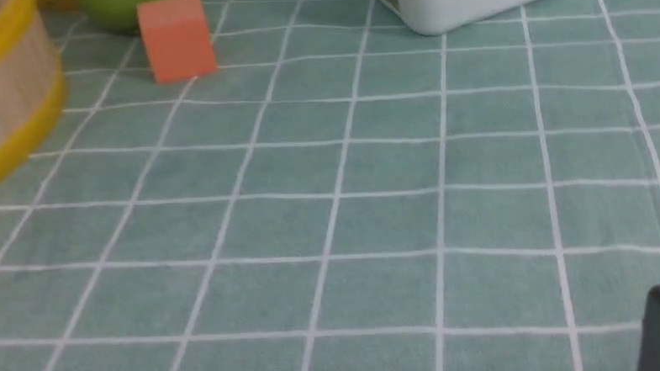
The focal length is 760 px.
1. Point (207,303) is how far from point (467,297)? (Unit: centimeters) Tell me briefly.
As the crow flies, point (467,297) to point (207,303) is 10.6 cm.
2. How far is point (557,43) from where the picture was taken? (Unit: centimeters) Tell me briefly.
From the lens, point (557,43) is about 43.4 cm away.
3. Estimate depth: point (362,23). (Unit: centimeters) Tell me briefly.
From the lens, point (362,23) is about 48.3 cm away.
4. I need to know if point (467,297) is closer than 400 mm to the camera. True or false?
true
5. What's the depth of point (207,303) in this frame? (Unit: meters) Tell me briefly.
The camera is separated from point (207,303) by 0.318 m.
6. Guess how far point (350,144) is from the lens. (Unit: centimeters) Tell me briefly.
Point (350,144) sits 38.7 cm from the camera.
